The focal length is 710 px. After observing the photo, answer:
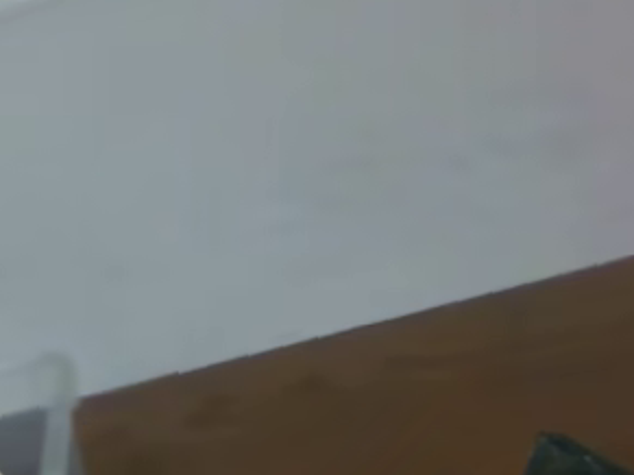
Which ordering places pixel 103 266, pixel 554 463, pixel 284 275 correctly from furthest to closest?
pixel 284 275 → pixel 103 266 → pixel 554 463

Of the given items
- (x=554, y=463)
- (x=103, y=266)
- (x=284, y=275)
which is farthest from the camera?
(x=284, y=275)

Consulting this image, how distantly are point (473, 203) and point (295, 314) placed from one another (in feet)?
0.600

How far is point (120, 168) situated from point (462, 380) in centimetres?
31.2

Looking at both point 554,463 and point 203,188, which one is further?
point 203,188

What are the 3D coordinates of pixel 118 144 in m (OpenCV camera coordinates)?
(-0.161, -0.075, 0.556)

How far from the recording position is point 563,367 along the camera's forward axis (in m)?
0.562

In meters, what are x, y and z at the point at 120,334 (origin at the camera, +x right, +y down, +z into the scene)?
(-0.173, 0.086, 0.606)

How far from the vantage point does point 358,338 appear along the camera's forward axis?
657 mm

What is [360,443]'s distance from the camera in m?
0.509

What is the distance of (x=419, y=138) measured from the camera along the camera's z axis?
62.5 cm

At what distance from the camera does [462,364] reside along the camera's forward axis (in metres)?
0.586

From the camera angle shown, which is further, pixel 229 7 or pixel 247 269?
pixel 247 269

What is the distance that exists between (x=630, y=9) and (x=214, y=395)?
472 millimetres

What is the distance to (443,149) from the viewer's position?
633mm

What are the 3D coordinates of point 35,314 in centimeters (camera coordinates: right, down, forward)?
(-24.2, 6.7, 57.9)

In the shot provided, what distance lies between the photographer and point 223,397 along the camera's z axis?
1.962 feet

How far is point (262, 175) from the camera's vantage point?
0.595 m

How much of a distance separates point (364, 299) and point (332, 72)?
0.667ft

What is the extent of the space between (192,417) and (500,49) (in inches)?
15.56

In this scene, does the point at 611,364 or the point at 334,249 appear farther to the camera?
the point at 334,249

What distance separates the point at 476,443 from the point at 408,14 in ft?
1.087

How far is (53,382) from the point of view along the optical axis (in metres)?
0.394
